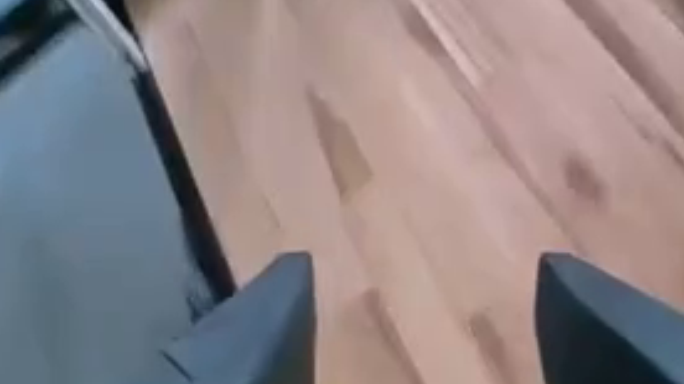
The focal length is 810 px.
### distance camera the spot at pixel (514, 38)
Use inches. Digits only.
22.6

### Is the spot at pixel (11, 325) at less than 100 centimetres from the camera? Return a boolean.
false

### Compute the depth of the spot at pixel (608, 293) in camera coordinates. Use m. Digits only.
0.089

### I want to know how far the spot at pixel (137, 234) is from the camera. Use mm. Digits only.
1868

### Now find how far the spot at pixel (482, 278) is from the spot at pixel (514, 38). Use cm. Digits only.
17.7

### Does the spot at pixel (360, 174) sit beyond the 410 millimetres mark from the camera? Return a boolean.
true

